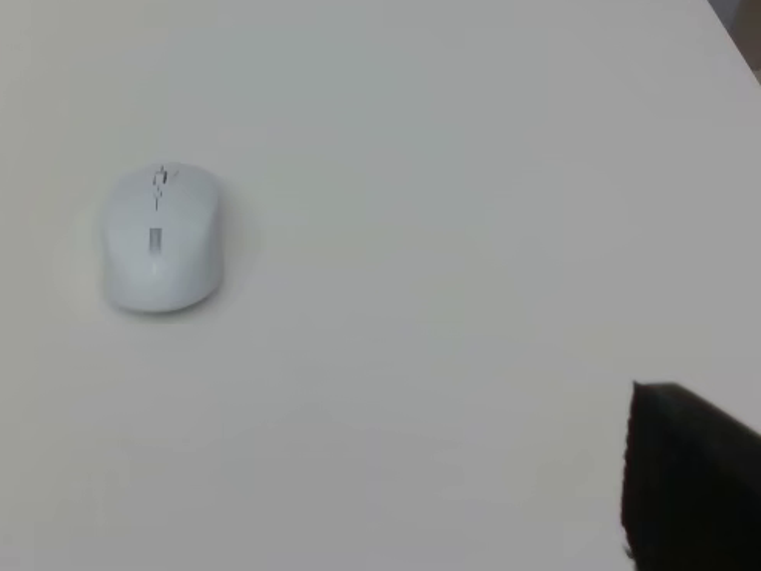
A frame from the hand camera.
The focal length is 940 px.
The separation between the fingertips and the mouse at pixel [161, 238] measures 13.7in.
